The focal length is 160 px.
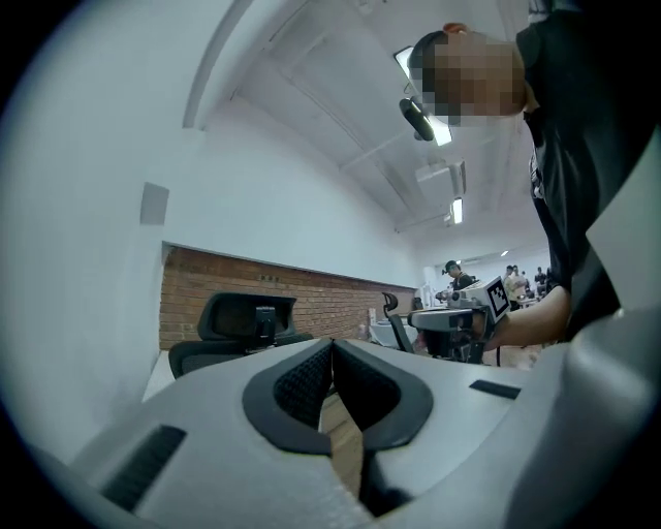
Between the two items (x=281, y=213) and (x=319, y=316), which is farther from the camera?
(x=319, y=316)

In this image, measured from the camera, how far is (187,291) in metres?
0.81

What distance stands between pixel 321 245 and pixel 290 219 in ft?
1.49

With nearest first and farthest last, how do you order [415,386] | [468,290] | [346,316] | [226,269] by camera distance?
[415,386] < [468,290] < [226,269] < [346,316]

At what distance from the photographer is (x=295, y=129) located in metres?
1.64

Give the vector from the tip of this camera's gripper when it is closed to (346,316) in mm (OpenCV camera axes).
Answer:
(197, 687, 1907)

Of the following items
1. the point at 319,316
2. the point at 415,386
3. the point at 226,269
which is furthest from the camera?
the point at 319,316

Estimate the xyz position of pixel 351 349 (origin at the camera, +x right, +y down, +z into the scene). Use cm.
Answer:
(1.3, 5.5, 9.0)

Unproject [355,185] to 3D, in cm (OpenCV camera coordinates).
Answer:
(43.4, -134.9, 257.5)

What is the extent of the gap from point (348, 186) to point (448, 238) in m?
3.81

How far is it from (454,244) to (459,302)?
5.17 meters

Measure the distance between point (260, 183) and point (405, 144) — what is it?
7.404 ft

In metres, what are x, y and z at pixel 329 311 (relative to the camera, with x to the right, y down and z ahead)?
(-0.015, 0.596, 1.807)

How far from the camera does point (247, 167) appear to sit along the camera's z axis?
1134 mm

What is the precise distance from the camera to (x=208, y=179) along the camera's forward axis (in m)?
0.89

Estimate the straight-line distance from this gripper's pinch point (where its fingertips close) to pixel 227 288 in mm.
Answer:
1220

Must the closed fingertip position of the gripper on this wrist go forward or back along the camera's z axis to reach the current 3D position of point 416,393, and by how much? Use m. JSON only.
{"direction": "back", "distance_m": 0.065}

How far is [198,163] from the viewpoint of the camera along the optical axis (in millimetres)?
824

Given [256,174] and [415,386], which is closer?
[415,386]

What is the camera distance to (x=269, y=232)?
4.106 ft

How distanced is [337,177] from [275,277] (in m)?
1.73

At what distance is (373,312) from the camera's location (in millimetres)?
2531

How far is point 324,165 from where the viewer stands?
1.99 metres

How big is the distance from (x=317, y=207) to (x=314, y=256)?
600 millimetres

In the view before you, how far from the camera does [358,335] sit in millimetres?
2169

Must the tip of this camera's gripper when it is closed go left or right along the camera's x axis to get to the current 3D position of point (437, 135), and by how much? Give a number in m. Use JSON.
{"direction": "right", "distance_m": 1.288}

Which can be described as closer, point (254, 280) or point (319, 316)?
point (254, 280)
